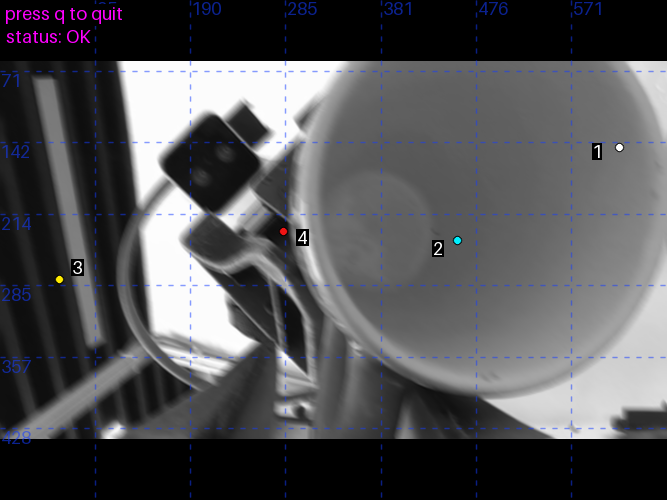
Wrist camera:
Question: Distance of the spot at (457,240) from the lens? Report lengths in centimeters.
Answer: Somewhere near 13.9 cm.

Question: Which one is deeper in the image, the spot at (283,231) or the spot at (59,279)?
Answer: Looks like the spot at (59,279).

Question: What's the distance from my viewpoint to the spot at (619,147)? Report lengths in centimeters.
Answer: It's roughly 9.9 cm from the lens.

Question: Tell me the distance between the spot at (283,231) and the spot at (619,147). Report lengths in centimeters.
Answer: About 17.8 cm apart.

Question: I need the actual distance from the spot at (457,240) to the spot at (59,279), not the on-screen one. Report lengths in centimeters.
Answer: It's about 238.4 cm.

